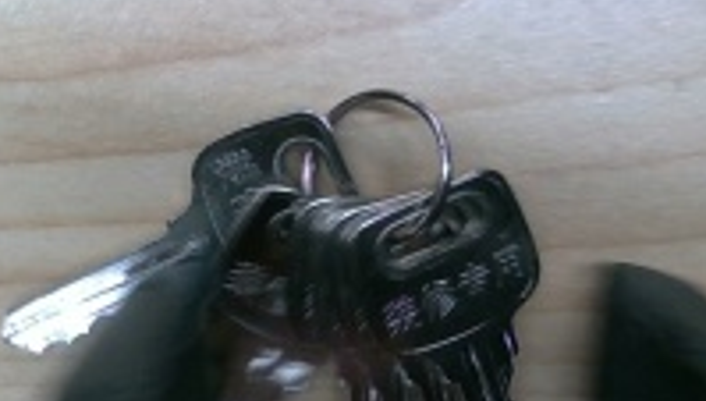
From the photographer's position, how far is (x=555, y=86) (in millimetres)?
102

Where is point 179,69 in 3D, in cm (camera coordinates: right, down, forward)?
(-2.2, -1.7, 10.1)

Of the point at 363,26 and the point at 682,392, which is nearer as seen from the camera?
the point at 682,392

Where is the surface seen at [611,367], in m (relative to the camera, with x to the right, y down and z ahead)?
(0.029, 0.019, 0.085)

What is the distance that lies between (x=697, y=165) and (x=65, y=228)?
8.4 cm

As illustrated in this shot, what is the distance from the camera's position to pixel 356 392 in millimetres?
87

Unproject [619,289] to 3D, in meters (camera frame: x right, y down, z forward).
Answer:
(0.032, 0.011, 0.092)

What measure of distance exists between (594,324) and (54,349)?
7.2cm

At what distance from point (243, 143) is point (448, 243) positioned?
28mm

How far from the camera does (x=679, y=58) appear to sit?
0.10 m

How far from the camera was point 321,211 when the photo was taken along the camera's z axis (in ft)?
0.28

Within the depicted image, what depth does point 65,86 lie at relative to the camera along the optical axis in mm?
101

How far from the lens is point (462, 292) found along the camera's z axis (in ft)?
0.28

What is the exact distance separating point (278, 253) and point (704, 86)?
6.0 centimetres

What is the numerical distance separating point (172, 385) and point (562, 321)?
5.4 centimetres

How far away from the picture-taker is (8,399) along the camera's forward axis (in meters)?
0.10

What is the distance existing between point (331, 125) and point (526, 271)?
0.101 feet

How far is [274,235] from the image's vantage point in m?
0.09

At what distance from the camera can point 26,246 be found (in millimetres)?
102

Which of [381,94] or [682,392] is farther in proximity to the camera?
[381,94]
